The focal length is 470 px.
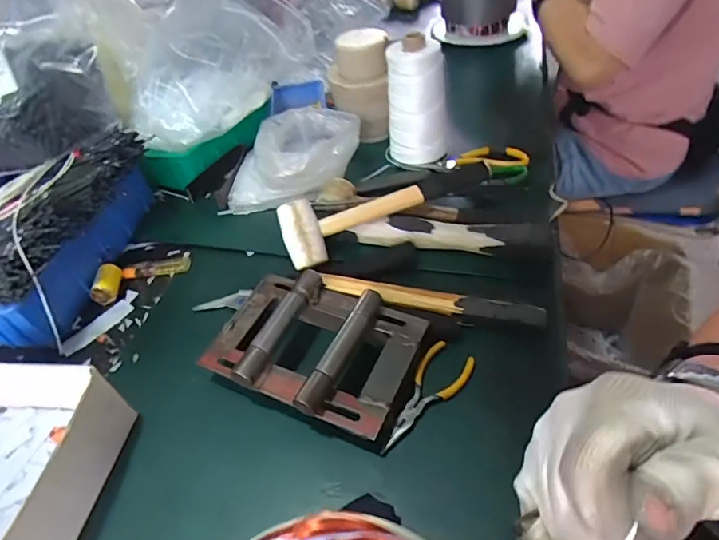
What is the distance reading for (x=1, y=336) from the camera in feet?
1.779

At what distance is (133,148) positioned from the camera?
620 millimetres

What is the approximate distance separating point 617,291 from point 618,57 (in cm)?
49.5

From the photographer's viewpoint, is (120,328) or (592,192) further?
(592,192)

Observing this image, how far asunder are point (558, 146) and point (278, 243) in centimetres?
72.3

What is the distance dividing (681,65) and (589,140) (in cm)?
20.5

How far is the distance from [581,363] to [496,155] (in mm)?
362

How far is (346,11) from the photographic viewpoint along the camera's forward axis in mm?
840

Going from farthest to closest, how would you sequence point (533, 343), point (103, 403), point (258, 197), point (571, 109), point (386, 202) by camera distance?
point (571, 109) → point (258, 197) → point (386, 202) → point (533, 343) → point (103, 403)

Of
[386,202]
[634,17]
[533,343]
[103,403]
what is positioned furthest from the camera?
[634,17]

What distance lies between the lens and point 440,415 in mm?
424

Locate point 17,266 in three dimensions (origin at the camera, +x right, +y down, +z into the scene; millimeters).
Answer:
(-361, -4, 494)

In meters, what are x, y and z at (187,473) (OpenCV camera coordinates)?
(-0.159, 0.188, 0.432)

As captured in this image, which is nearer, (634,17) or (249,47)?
(249,47)

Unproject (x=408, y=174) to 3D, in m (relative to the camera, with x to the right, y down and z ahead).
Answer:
(0.072, -0.140, 0.691)

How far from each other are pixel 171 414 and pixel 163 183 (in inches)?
16.27

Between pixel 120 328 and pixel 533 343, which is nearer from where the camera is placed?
pixel 533 343

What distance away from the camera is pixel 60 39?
0.676m

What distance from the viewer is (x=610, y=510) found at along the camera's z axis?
165 millimetres

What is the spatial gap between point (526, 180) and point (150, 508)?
0.575 meters

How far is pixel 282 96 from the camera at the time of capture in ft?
2.805

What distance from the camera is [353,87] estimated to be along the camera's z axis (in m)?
0.714

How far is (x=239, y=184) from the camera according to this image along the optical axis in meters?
0.712
